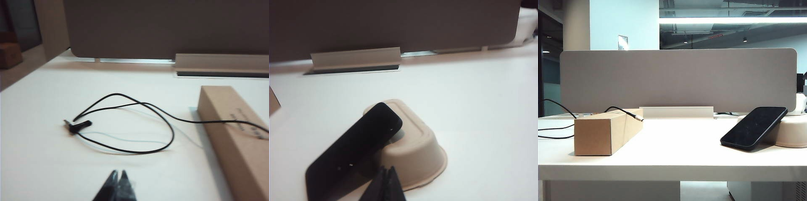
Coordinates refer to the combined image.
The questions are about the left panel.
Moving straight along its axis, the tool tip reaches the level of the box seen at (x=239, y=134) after 0.156 m.
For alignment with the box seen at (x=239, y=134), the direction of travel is right.
